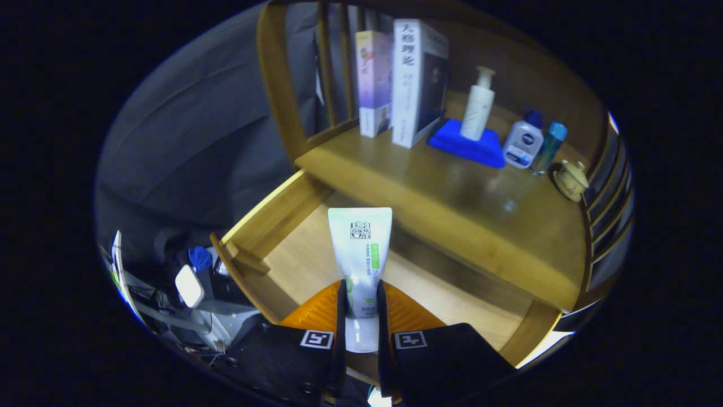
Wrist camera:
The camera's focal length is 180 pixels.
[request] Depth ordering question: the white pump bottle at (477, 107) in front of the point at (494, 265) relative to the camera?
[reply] no
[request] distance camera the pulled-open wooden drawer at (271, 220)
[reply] It's 268 millimetres away.
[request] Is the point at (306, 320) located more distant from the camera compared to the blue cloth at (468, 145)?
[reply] no
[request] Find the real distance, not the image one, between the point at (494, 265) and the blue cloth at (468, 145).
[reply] About 219 millimetres.
